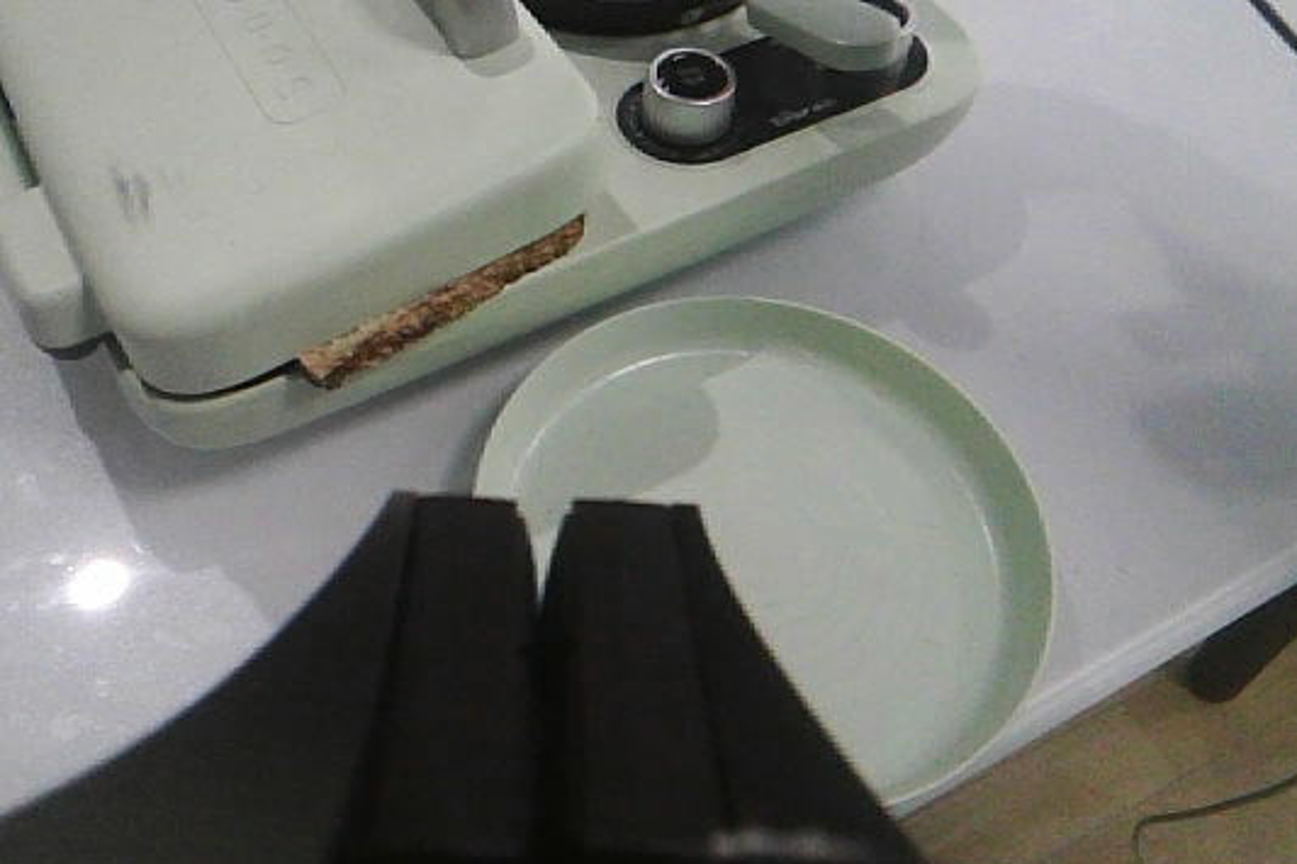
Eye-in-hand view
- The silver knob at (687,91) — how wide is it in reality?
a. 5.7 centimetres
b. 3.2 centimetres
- b
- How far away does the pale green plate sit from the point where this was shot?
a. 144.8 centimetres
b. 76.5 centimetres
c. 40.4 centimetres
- c
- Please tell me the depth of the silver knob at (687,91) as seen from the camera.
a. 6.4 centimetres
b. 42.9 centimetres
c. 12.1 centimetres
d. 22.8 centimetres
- b
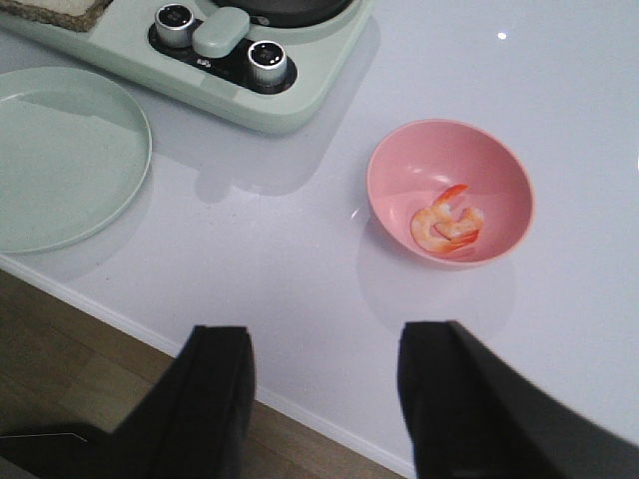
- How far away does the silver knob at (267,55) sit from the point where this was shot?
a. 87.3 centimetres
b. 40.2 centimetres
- b
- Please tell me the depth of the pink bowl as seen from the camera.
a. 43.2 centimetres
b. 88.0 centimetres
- a
